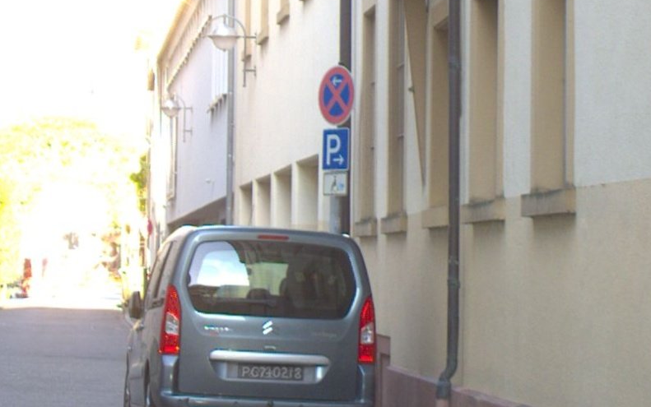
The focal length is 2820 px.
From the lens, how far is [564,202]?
17229 mm

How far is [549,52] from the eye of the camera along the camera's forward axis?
17.7 metres

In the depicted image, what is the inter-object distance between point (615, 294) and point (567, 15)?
249cm

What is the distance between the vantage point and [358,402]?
854 inches

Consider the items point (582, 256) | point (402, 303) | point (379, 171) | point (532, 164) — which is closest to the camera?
point (582, 256)

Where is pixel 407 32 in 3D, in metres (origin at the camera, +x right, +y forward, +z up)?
(0.76, 26.21, 1.58)

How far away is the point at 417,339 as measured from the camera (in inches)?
983

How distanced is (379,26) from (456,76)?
6143mm

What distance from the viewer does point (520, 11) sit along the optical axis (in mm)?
19753

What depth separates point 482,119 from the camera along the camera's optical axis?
67.5ft

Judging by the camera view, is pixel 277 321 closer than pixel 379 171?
Yes

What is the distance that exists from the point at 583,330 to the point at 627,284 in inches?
57.9

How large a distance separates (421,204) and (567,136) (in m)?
8.34

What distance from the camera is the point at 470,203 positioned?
22.4 meters

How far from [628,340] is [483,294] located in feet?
18.5

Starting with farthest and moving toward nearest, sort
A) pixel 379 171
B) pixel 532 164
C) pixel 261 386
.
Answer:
pixel 379 171 → pixel 261 386 → pixel 532 164

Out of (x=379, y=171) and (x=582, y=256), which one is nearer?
(x=582, y=256)

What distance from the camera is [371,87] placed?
2795cm

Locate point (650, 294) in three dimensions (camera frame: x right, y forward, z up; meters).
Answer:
(1.66, 14.45, -0.46)

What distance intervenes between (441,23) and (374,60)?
19.5 feet

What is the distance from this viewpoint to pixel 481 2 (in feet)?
67.4

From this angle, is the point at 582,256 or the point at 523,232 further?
the point at 523,232

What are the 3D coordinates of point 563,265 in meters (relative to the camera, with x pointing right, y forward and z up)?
(1.44, 17.14, -0.38)
